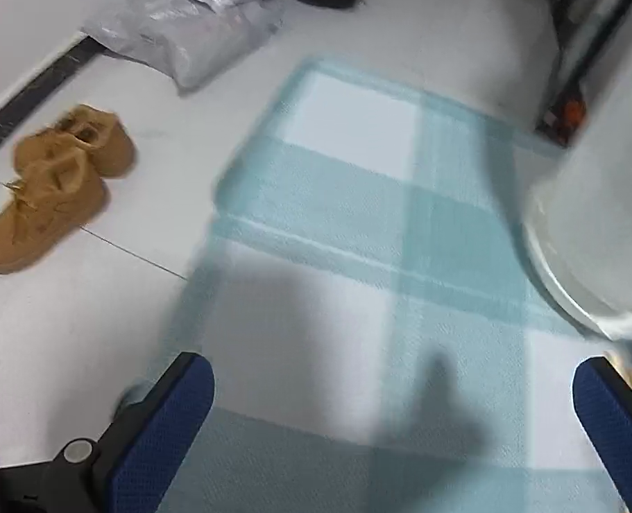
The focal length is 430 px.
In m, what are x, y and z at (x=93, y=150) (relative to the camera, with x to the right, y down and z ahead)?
(-0.378, -0.169, 0.630)

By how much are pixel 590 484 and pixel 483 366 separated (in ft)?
0.27

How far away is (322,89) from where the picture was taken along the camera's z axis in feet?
0.85

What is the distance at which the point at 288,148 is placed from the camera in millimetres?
225

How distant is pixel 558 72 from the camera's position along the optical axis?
109.9 cm

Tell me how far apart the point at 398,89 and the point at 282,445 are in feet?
0.77

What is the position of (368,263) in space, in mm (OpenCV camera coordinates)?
(24, 3, 196)

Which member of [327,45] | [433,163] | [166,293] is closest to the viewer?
[433,163]

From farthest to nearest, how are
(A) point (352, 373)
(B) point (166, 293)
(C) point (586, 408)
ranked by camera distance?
(B) point (166, 293), (A) point (352, 373), (C) point (586, 408)

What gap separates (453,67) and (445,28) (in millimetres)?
254

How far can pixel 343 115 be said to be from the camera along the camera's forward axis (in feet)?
0.82

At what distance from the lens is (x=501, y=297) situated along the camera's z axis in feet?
0.65

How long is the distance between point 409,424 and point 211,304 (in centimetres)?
9.3

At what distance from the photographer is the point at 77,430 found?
1.609 feet

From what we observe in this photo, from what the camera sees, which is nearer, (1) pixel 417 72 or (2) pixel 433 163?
(2) pixel 433 163

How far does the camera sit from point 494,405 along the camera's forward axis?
16.7 cm

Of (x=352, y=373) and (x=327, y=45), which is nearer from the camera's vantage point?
(x=352, y=373)

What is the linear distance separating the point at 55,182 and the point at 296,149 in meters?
0.56

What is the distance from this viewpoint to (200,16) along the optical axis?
81.5 cm

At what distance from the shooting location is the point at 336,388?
0.16m

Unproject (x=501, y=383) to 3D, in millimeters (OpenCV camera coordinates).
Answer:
(81, 58, 173)

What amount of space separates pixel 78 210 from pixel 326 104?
542 mm

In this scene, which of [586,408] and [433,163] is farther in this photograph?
[433,163]
